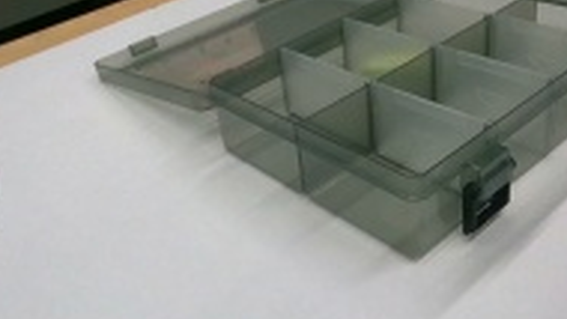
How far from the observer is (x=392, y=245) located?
270mm

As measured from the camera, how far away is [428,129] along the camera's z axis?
28.5cm

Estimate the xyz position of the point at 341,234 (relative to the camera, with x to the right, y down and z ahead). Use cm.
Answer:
(2.4, 3.1, 28.0)

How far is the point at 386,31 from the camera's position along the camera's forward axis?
34.7 cm

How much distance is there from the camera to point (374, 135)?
1.023 ft

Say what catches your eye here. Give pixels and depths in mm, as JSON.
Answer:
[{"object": "box", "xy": [428, 108], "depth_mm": 281}]

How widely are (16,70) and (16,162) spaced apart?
13.5 centimetres

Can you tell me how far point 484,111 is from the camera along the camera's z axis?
0.317 meters

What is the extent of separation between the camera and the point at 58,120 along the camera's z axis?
15.39 inches

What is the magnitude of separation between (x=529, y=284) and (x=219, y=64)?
24.5 centimetres

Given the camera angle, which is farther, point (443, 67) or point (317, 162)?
point (443, 67)

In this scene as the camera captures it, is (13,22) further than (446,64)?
Yes

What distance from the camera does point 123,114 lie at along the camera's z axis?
389mm

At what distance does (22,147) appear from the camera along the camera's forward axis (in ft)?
1.207

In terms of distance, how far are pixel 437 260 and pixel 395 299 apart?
0.027 meters

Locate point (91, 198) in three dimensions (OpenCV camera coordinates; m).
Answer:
(-0.096, 0.019, 0.320)

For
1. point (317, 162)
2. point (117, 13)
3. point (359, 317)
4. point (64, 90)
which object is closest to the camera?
point (359, 317)

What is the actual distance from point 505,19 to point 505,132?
105mm
